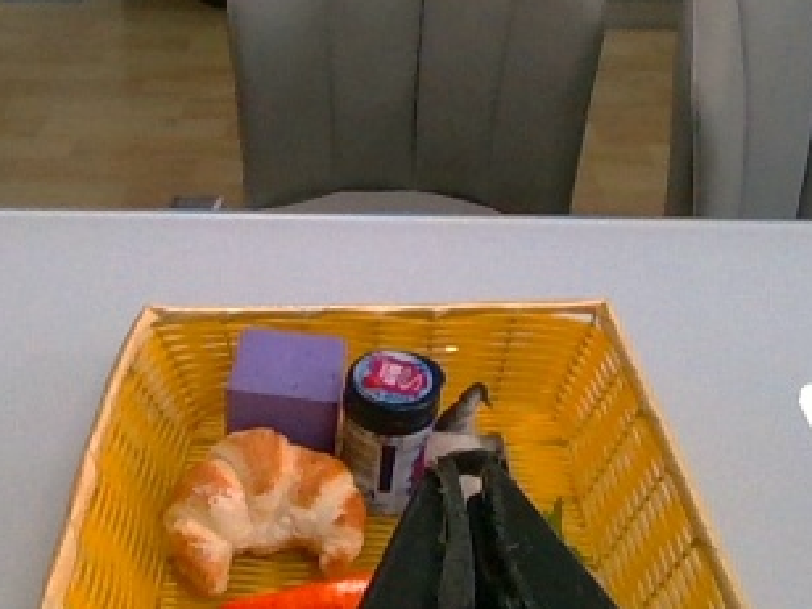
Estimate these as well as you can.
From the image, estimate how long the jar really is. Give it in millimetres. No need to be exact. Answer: 76 mm
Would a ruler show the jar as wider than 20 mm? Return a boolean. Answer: true
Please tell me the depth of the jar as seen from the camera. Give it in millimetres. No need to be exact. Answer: 499 mm
